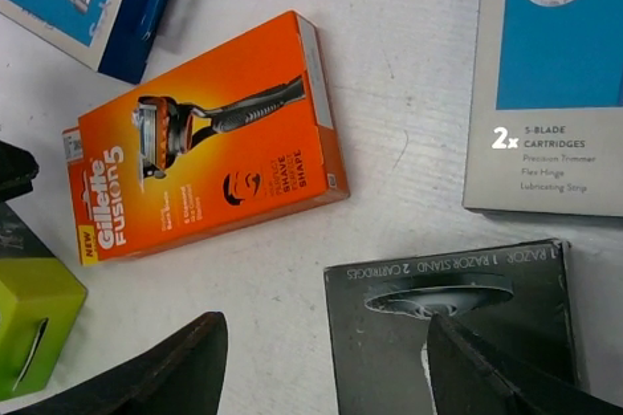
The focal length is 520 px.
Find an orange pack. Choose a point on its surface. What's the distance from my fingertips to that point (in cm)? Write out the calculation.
Where the fingertips would meet: at (317, 317), depth ~ 14.9 cm
Orange pack: at (222, 146), depth ~ 28.8 cm
Forward = object depth - fingertip depth = 28.8 - 14.9 = 13.9 cm
Right of the fingertips ~ -5.5 cm
Down from the fingertips ~ -7.7 cm
Straight-line distance = sqrt(forward**2 + right**2 + down**2) = sqrt(13.9**2 + (-5.5)**2 + (-7.7)**2) = 16.8 cm
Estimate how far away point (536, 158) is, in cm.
20.3
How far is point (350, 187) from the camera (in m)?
0.278
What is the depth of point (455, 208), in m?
0.252
